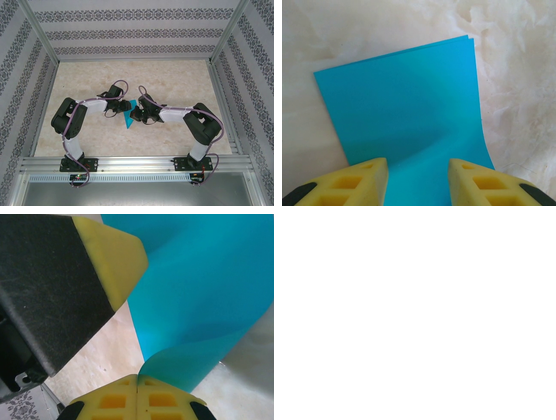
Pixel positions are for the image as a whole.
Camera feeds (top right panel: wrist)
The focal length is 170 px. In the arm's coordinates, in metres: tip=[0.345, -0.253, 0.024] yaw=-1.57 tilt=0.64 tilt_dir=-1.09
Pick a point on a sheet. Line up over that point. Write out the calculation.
Sheet: pixel (405, 103)
Spot straight below the gripper: (408, 158)
Gap right in the picture ≈ -0.002 m
Gap up in the picture ≈ 0.034 m
Picture right, in the arm's axes = (cos(yaw), sin(yaw)) = (cos(-1.57), sin(-1.57)) = (0.001, -1.000)
Picture up, in the arm's axes = (-sin(yaw), cos(yaw)) = (1.000, 0.001)
Move = gap right * picture right + gap up * picture up = -0.002 * (0.001, -1.000) + 0.034 * (1.000, 0.001) = (0.034, 0.002) m
Target = tip + move = (0.345, -0.253) + (0.034, 0.002) = (0.379, -0.251) m
Length of the move = sqrt(0.034^2 + 0.002^2) = 0.034 m
Already lined up (within 0.02 m)? 0.034 >= 0.02, so no
